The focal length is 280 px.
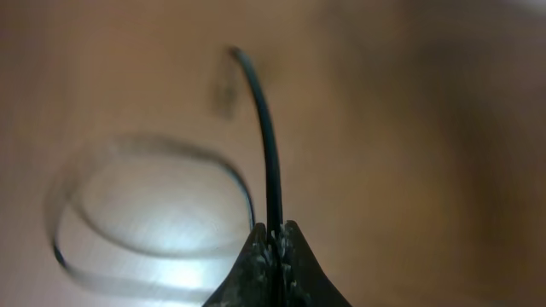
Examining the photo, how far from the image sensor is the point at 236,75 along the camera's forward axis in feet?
0.830

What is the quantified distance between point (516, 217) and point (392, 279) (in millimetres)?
130

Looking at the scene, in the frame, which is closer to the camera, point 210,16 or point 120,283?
point 210,16

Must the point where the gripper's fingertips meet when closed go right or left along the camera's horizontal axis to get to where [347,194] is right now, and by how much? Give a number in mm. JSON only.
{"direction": "right", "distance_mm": 73}

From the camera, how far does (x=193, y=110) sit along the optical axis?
256 millimetres

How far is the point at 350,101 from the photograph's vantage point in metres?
0.253

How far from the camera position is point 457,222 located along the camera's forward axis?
0.260 metres

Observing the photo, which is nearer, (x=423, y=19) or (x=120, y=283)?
(x=423, y=19)

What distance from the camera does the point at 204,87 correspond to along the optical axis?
25.4 centimetres

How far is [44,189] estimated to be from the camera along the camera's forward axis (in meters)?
0.264

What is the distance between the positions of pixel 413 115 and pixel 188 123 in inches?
8.18

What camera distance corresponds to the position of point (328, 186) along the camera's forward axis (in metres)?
0.259

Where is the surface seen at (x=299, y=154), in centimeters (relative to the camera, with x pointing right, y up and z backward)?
(2.7, -0.2, -25.8)

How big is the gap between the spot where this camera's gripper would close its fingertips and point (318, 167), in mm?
171

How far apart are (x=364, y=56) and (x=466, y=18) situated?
0.096 m

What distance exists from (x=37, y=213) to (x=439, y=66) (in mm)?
404

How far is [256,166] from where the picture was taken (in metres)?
0.259

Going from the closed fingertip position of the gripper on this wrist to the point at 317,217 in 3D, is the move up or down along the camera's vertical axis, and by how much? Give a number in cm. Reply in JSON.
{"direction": "down", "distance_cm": 2.6}

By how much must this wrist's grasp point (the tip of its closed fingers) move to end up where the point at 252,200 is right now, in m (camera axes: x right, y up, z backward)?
(-0.017, -0.011, -0.166)

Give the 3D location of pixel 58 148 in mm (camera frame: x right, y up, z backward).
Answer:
(-201, 3, -261)

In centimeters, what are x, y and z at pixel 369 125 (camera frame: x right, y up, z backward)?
(9.1, 2.5, -25.4)

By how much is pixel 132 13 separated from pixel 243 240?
0.234 m

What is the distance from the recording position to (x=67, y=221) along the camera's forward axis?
0.872ft

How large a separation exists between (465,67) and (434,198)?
122 millimetres
